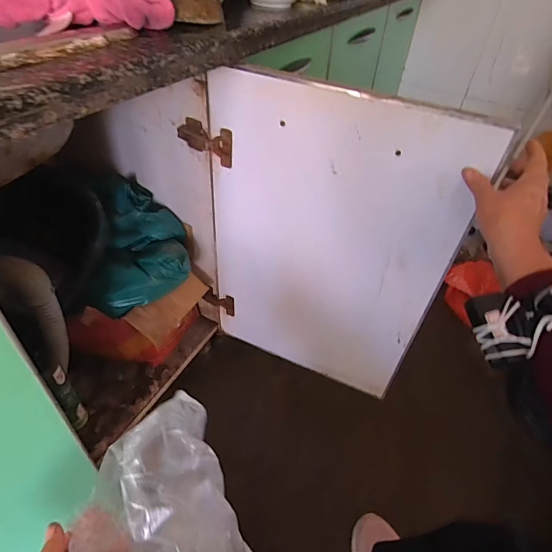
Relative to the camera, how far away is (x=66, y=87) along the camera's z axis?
1.007 ft

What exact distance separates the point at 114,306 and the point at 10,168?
33.0 centimetres

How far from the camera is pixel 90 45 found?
369 millimetres

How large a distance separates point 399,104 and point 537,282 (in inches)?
9.97

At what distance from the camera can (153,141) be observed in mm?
681

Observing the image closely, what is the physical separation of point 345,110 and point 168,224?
1.293ft

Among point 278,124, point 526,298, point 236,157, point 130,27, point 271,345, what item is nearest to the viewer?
point 526,298

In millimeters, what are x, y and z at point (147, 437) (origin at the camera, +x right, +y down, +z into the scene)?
(-112, 142, 338)

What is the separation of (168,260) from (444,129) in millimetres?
465

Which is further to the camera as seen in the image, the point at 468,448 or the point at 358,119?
the point at 468,448

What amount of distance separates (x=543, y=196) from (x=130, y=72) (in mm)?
438

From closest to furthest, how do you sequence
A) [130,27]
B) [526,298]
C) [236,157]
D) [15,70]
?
[15,70], [526,298], [130,27], [236,157]

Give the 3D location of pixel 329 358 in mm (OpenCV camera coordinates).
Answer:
(114, 175, 821)

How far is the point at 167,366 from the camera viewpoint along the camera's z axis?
0.830 metres

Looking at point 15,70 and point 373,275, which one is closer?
point 15,70

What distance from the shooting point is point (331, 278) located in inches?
26.94

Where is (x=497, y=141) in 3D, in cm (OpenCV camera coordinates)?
(25.3, -15.3, 43.9)

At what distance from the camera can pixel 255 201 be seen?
64.9cm

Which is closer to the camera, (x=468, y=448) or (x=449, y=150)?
(x=449, y=150)

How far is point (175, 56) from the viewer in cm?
39.4

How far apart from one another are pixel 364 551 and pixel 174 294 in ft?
1.919

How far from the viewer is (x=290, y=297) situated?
2.498ft

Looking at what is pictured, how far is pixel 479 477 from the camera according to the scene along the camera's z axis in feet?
2.321
